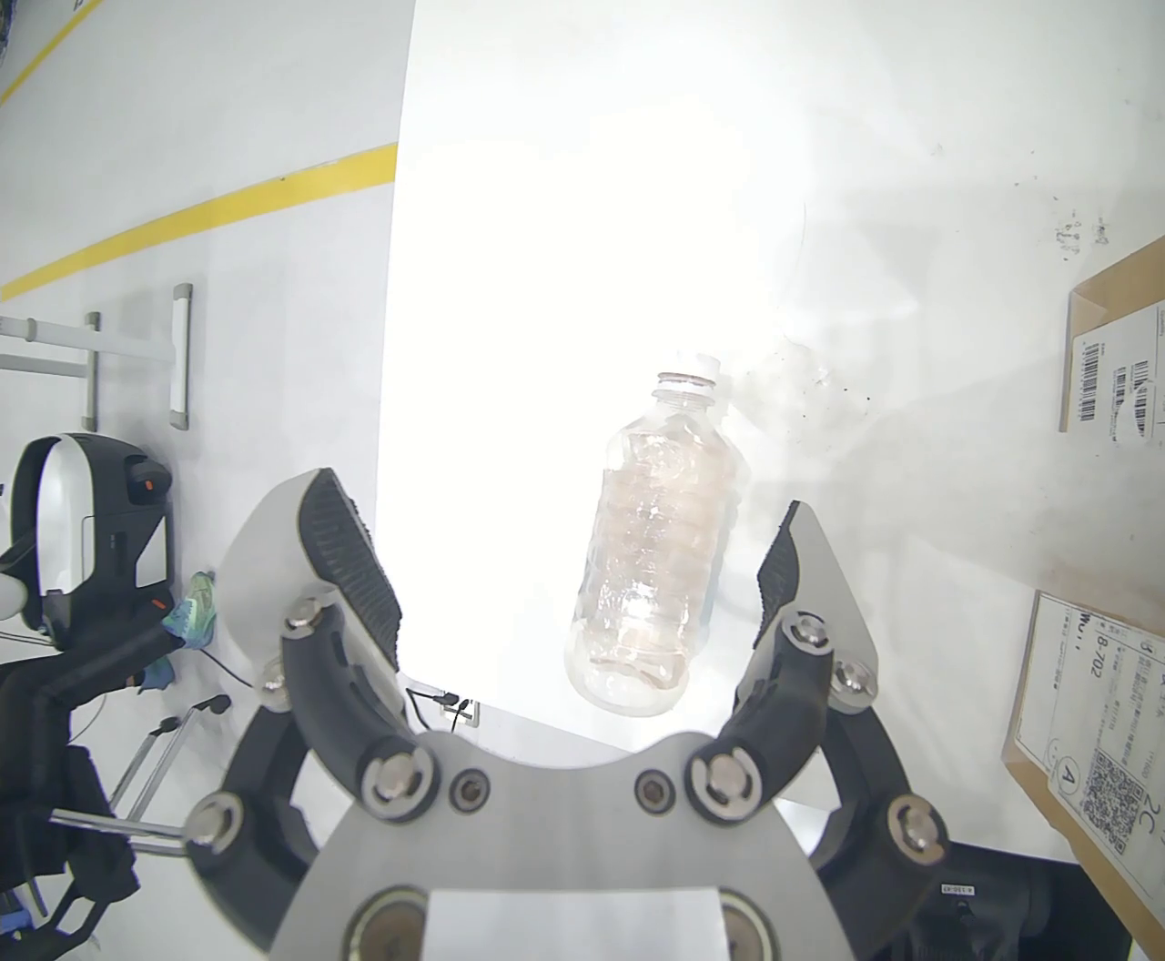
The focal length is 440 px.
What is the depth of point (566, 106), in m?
0.27
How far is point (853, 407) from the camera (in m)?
0.22
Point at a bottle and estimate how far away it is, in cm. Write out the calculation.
Position in the image: (669, 471)
Edge pixels: (619, 712), (693, 355)
Size in the image = √((693 − 619)² + (712 − 355)²) = 365 px
Actual size ≈ 18.2 cm
Distance = focal length × actual size ÷ size in the image = 440 × 18.2 ÷ 365 = 21.9 cm
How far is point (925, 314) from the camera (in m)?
0.21
